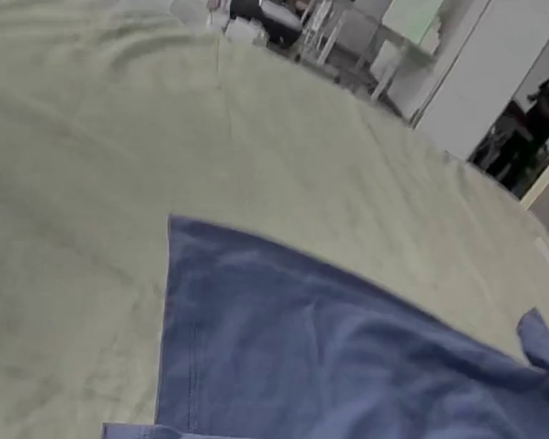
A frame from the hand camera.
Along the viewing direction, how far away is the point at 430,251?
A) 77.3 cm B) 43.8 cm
B)
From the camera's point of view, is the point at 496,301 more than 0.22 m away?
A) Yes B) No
A)
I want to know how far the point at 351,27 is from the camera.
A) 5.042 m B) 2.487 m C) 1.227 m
A)
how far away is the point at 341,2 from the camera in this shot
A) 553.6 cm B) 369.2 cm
B)
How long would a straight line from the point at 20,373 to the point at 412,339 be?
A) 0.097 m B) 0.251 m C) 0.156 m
B)
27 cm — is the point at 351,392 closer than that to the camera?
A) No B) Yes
B)
